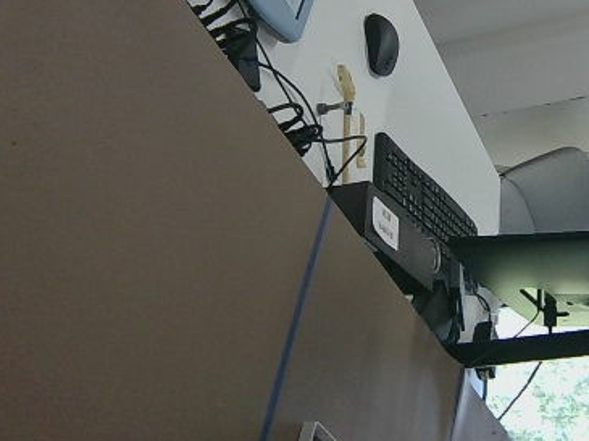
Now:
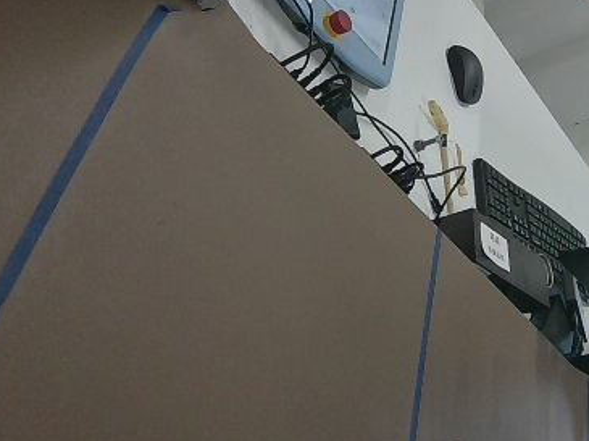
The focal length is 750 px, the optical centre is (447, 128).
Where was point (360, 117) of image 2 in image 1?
[263, 68]
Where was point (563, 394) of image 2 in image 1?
[434, 381]
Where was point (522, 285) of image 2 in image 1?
[407, 265]
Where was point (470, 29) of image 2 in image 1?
[392, 1]
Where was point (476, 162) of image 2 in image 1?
[379, 135]
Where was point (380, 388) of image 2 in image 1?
[241, 353]
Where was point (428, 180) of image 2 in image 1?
[326, 144]
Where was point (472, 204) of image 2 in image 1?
[368, 177]
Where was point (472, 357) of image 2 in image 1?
[345, 332]
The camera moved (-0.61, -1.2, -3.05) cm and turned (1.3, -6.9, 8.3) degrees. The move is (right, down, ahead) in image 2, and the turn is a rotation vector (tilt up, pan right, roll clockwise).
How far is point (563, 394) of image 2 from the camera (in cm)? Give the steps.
Match in image 1: (434, 381)
Lens distortion: small
Without the rotation = (434, 381) rotated by (-1.3, 6.9, -8.3) degrees = (563, 395)
Shift in y = 395 - 394 = 1 px, too small to triangulate
Estimated depth: about 100.4 cm
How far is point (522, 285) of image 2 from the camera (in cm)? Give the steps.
Match in image 1: (407, 265)
Lens distortion: small
Without the rotation = (407, 265) rotated by (-1.3, 6.9, -8.3) degrees = (519, 281)
Shift in y = 281 - 285 = -4 px, too small to triangulate
Estimated depth: about 109.1 cm
